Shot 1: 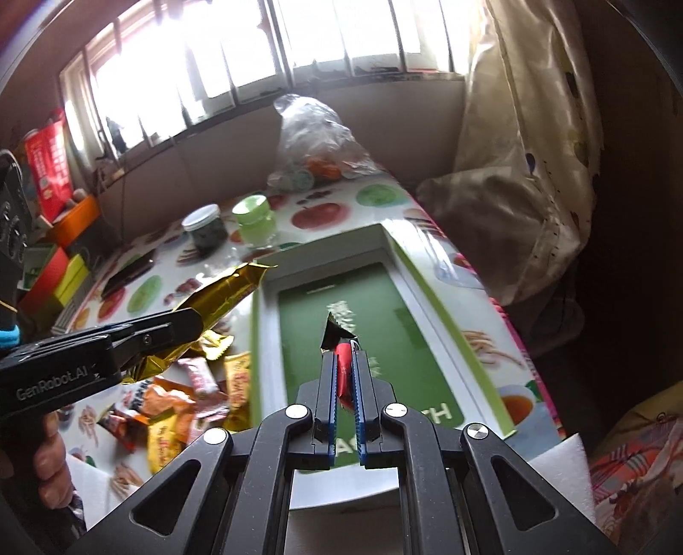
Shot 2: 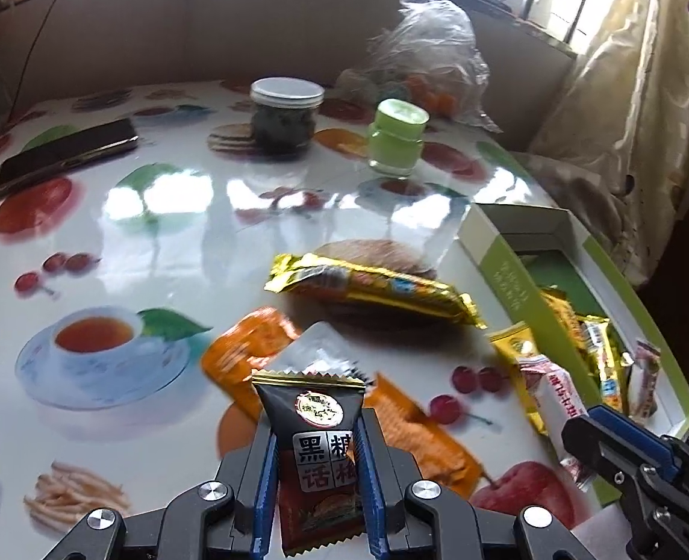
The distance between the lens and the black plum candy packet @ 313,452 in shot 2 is 97 mm.
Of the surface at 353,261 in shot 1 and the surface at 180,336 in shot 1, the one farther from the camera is the surface at 353,261 in shot 1.
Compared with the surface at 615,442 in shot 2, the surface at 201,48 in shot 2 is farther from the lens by 346 mm.
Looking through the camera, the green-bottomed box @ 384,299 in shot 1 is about 242 mm away.
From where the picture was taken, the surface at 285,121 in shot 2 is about 330 mm away.
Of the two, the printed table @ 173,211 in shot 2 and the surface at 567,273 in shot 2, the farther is the surface at 567,273 in shot 2.
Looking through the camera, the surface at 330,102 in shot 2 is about 475 mm away.
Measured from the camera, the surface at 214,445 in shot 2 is 152 mm away.
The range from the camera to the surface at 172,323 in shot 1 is 117 mm.
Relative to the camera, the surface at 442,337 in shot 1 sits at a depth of 197 mm.
